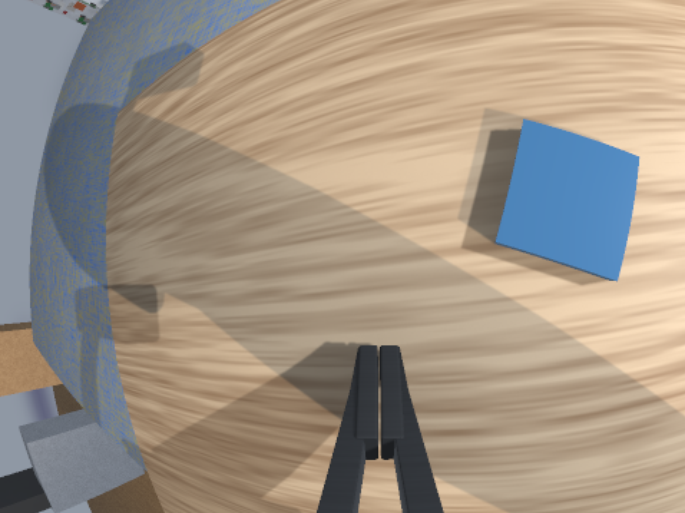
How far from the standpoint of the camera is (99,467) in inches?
55.05

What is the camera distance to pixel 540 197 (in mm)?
98

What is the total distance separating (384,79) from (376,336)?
115 mm

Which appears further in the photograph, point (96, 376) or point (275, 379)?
point (96, 376)

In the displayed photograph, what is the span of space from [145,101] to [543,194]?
0.30 metres

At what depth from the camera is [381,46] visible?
0.445 ft

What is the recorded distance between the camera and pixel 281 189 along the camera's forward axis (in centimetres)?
15.5

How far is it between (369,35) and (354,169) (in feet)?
0.25

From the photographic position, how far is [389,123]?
13.3 cm

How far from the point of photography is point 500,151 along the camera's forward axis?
0.11 m

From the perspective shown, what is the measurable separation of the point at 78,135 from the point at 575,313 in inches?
20.39

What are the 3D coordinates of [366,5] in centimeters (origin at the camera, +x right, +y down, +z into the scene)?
(0.9, -13.7, 14.1)

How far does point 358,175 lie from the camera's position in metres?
0.14

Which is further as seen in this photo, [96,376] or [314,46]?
[96,376]

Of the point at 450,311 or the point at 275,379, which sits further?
the point at 275,379

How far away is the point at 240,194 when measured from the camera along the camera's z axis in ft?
0.55

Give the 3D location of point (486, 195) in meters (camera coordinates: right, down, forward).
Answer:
(0.055, -0.024, 0.115)

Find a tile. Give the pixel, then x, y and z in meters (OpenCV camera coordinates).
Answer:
[569, 201], at (0.079, -0.020, 0.093)
